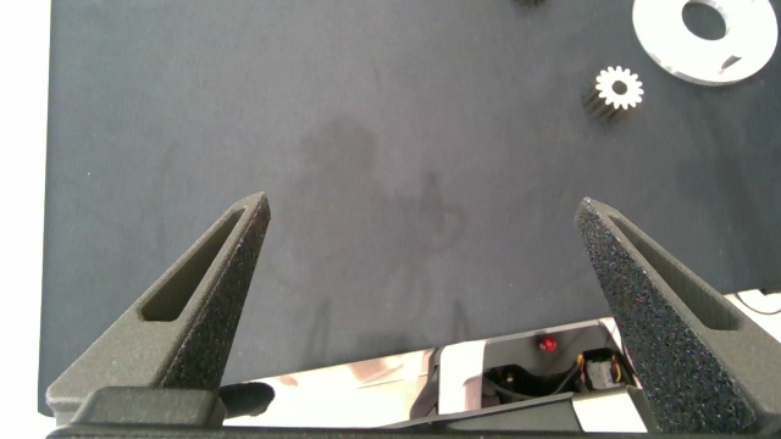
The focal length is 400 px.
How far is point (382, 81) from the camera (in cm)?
36.5
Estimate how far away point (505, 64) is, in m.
0.38
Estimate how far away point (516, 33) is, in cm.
38.3
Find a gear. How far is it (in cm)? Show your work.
Pixel: (614, 96)
Edge pixels: (596, 82), (633, 106)
Size in the image = √((633 − 596)² + (106 − 82)²) = 44 px
Physical size ≈ 3.8 cm
Depth = focal length × physical size ÷ size in the image = 400 × 3.8 ÷ 44 = 34.5 cm
